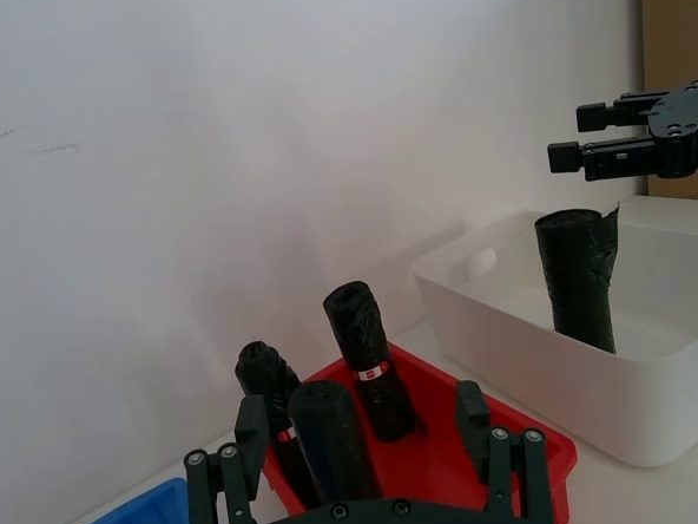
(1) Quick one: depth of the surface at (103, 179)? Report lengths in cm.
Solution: 42.8
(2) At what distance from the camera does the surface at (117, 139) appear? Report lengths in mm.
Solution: 427
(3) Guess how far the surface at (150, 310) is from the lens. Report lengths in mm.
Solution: 471
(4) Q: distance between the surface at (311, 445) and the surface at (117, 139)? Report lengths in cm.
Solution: 33.1
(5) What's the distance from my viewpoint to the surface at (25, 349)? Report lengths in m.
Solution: 0.421
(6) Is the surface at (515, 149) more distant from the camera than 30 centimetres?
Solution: Yes
